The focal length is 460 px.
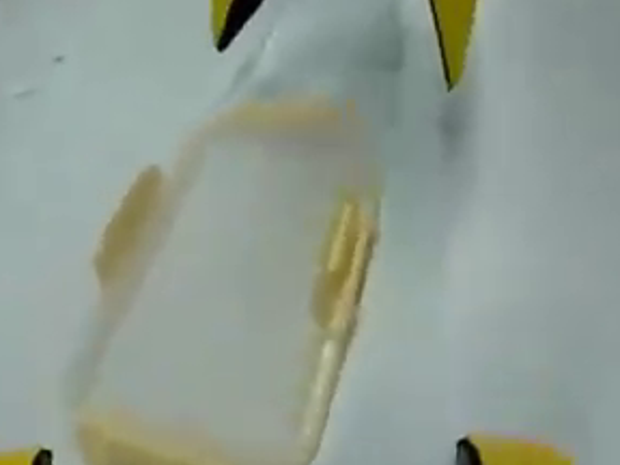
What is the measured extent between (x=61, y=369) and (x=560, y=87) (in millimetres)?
310

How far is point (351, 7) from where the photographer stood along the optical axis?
0.34 meters

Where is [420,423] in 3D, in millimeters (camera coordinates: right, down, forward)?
(39, 65, 145)

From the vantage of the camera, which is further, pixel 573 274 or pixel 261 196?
pixel 261 196

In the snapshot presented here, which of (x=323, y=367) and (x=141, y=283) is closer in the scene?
(x=323, y=367)

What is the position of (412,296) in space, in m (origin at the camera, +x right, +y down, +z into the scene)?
(0.040, 0.025, 0.176)

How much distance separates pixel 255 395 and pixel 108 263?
0.08 meters

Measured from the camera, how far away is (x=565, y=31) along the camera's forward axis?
0.913ft

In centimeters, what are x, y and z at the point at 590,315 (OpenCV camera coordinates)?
(11.3, 3.2, 15.5)

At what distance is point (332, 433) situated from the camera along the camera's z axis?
14.7 centimetres

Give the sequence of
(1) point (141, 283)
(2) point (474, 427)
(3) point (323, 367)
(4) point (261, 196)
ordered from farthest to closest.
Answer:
(4) point (261, 196)
(1) point (141, 283)
(3) point (323, 367)
(2) point (474, 427)

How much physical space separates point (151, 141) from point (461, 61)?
0.609 ft

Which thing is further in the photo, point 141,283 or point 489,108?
point 489,108

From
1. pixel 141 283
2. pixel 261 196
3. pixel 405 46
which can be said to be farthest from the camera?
pixel 405 46

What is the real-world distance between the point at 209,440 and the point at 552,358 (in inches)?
5.10

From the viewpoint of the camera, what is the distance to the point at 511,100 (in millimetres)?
238

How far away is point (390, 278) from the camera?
182 millimetres

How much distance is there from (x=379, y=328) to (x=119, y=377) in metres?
0.11

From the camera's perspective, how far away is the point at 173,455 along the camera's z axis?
148 mm

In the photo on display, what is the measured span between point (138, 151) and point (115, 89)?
0.320 ft

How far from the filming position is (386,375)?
15.8cm

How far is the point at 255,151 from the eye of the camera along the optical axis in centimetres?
24.2

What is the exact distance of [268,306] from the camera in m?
0.18
